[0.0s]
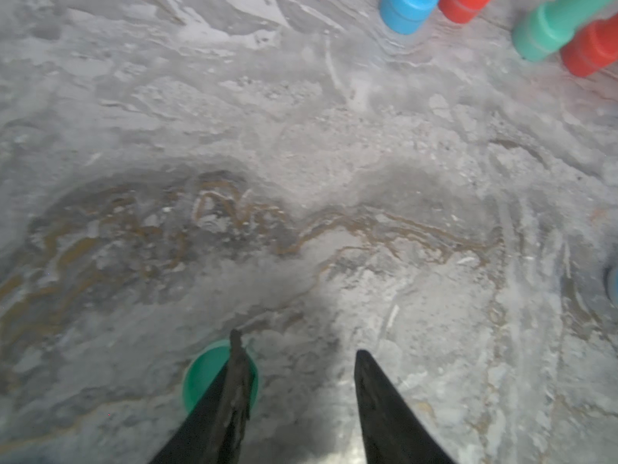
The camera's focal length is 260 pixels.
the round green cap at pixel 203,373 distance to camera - 93 mm
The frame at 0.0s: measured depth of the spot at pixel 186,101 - 106 mm
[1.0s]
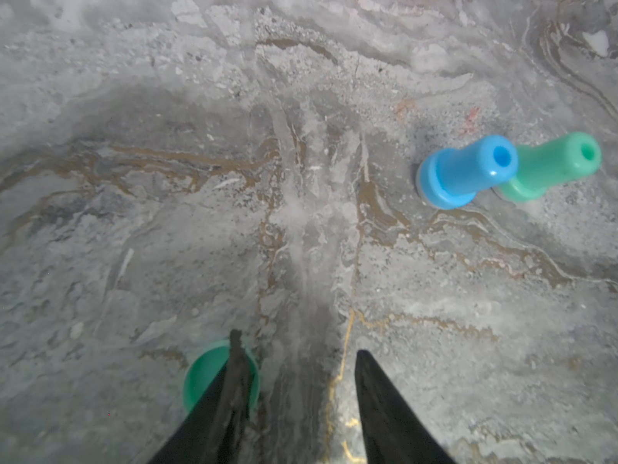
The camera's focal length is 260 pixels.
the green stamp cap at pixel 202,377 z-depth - 94 mm
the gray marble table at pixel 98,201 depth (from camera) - 95 mm
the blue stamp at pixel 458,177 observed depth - 107 mm
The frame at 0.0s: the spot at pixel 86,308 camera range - 90 mm
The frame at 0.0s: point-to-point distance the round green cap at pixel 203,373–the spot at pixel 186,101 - 100 mm
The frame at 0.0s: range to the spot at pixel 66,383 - 87 mm
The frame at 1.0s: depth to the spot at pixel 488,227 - 130 mm
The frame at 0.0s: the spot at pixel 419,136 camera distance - 130 mm
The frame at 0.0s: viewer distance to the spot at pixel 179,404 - 94 mm
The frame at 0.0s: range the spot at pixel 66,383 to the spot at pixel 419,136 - 170 mm
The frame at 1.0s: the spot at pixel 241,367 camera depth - 88 mm
